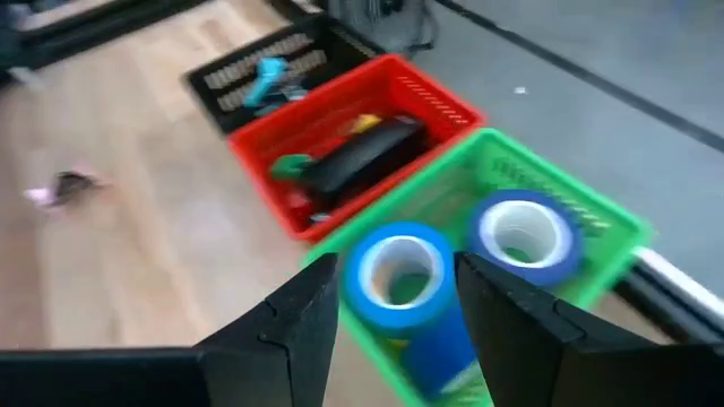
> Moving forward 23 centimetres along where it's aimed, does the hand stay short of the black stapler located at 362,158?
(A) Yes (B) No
B
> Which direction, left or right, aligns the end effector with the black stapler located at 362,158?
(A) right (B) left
B
